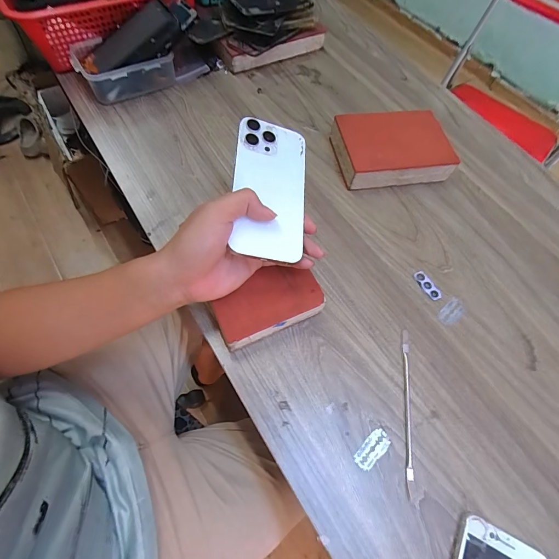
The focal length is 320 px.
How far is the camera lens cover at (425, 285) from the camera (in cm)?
40.8
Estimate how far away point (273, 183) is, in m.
0.330
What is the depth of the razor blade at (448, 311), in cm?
39.6
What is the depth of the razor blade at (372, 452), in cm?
32.0
